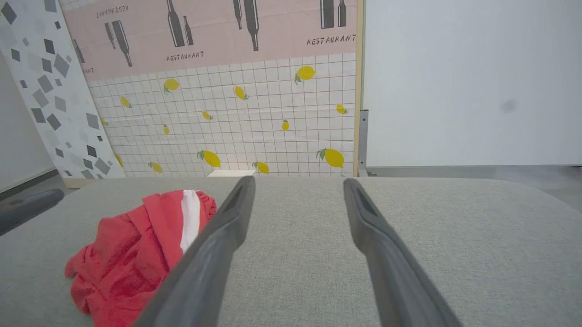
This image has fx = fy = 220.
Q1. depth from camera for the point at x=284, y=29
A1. 31.4in

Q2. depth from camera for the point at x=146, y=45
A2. 35.7in

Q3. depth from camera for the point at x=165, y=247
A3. 9.2in

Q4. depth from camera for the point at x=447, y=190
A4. 15.4in

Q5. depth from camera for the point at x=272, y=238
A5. 12.0in

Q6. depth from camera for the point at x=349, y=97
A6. 33.3in

